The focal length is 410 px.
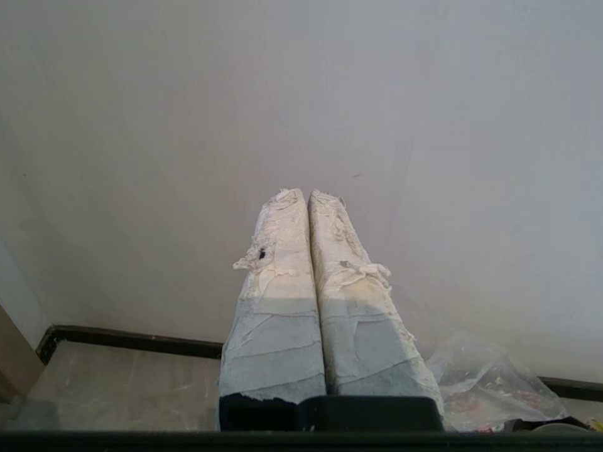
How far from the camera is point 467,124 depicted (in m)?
0.48

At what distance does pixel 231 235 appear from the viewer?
0.63 metres

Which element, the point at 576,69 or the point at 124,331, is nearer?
the point at 576,69

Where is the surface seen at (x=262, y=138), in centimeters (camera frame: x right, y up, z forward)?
(-5.1, 11.0, 51.0)

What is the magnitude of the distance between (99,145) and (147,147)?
0.07 m

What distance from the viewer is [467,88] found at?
45.7cm

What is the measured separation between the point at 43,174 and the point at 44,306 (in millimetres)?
367

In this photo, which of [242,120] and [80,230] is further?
[80,230]

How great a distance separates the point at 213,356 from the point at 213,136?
52.1 cm

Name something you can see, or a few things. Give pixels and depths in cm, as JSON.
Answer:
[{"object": "hallway floor", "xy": [118, 382], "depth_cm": 79.2}, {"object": "trash bag", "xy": [485, 390], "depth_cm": 62.2}]

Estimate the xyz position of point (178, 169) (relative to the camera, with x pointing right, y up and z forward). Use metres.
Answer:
(-0.170, 0.077, 0.549)

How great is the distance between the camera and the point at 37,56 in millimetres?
451

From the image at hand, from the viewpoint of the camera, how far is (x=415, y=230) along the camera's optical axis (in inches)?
23.43

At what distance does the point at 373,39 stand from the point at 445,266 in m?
0.36

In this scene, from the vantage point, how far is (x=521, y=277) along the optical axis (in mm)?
649

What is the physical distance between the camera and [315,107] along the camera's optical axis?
1.574ft

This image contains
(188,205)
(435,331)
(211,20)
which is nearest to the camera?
(211,20)

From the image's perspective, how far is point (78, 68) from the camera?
1.506 feet
